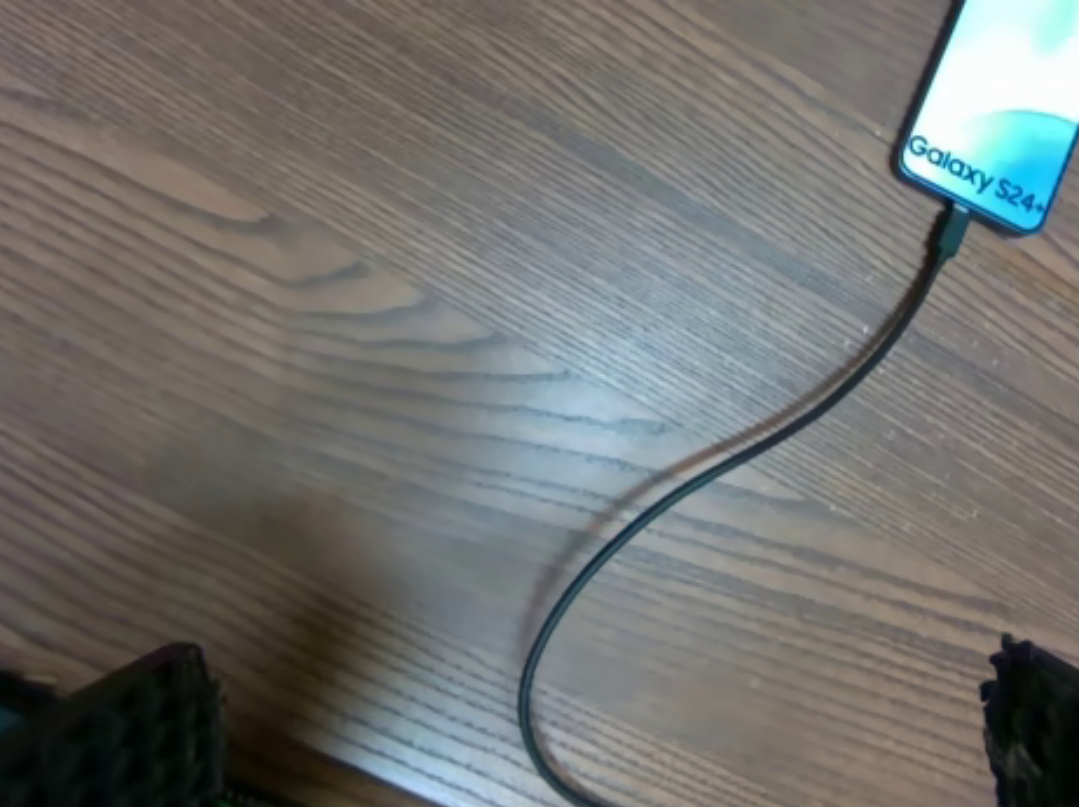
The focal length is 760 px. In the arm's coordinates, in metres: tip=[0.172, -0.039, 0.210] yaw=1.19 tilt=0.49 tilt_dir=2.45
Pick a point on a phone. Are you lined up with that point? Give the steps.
Phone: pixel (1014, 80)
Going straight down, the gripper lands at: (490, 507)
Offset right in the picture ≈ 0.228 m
Offset up in the picture ≈ 0.192 m
Picture right, in the arm's axes = (cos(yaw), sin(yaw)) = (cos(1.19), sin(1.19)) = (0.372, 0.928)
Picture up, in the arm's axes = (-sin(yaw), cos(yaw)) = (-0.928, 0.372)
Move = offset right · picture right + offset up · picture up = 0.228 · (0.372, 0.928) + 0.192 · (-0.928, 0.372) = (-0.093, 0.283) m
Goal = tip + move = (0.172, -0.039) + (-0.093, 0.283) = (0.079, 0.244) m
Length of the move = √((-0.093)² + 0.283²) = 0.298 m
Lined up (within 0.02 m)? 0.298 ≥ 0.02, so no
